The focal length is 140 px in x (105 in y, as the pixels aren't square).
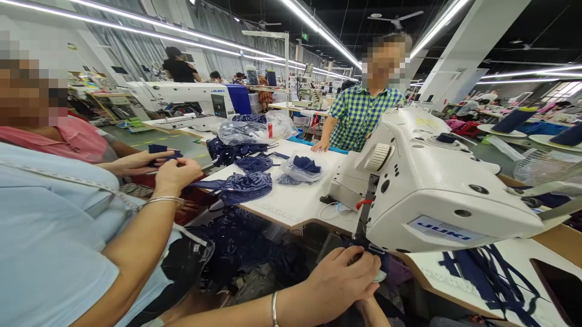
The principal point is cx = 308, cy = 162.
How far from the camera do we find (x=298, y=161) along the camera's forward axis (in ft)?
2.129

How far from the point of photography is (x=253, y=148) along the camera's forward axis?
2.453 feet

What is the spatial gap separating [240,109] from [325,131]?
0.731 m

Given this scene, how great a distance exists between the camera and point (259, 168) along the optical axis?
63.1 cm

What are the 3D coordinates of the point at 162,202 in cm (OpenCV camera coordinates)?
(-27.3, 10.0, 26.8)

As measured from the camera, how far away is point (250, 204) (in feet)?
1.579

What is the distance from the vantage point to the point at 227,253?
1.844ft

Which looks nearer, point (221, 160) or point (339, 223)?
point (339, 223)

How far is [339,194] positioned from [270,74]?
3.215 ft

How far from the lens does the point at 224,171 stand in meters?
0.612

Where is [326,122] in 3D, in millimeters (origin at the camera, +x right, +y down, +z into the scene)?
(122, -354, 952)

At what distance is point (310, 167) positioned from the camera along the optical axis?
0.632m

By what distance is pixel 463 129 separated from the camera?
4887 millimetres

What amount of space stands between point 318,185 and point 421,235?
1.422ft

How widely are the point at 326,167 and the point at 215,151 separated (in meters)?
0.629

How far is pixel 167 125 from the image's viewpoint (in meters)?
0.835

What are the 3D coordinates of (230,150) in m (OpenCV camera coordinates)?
(-0.409, -0.085, 0.751)

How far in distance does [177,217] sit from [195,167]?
0.585 m

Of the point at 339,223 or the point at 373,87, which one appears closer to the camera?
the point at 339,223

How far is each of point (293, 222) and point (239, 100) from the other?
1184 millimetres
